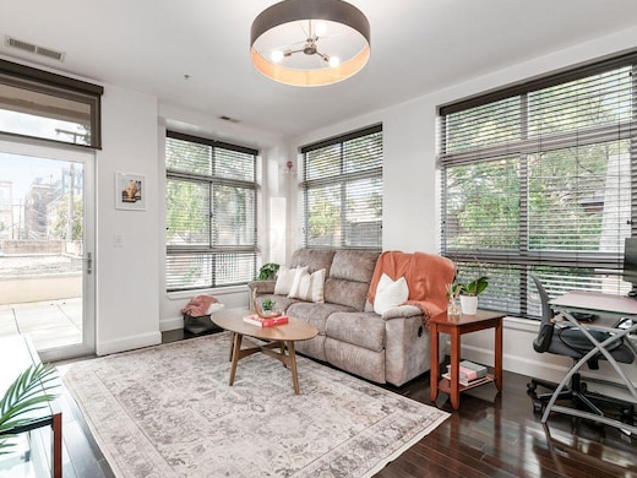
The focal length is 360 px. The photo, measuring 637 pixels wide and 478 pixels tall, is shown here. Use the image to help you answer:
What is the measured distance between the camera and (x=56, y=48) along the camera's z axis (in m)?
2.87

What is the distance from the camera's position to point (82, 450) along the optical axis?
6.57 ft

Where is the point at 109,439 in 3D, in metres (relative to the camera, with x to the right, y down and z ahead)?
(-1.27, 1.22, 2.11)

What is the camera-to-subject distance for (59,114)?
3.27 meters

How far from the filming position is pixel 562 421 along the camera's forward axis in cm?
256

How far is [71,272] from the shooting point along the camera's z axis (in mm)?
3475

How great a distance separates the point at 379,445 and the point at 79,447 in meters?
1.76

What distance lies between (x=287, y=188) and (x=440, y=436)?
4.07 m

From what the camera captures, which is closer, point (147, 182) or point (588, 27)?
point (588, 27)

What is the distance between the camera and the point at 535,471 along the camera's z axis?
2019mm

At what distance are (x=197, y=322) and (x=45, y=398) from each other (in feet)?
12.4

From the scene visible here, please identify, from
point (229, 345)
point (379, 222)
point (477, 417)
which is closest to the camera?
point (477, 417)

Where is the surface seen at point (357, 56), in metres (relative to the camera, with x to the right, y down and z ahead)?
(0.25, -1.20, 2.41)

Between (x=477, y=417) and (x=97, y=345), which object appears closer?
(x=477, y=417)

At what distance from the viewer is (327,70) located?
8.42 feet

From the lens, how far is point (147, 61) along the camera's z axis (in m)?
3.14

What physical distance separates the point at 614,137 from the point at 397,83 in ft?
6.05

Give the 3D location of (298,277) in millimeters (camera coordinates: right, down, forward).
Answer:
(-256, 463, 4334)

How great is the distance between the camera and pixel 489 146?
3.65 meters

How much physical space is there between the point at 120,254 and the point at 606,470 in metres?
4.11

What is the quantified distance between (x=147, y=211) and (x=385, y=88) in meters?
2.88

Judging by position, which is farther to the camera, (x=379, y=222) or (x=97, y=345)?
(x=379, y=222)

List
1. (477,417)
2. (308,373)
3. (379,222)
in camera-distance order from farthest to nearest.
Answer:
(379,222), (308,373), (477,417)
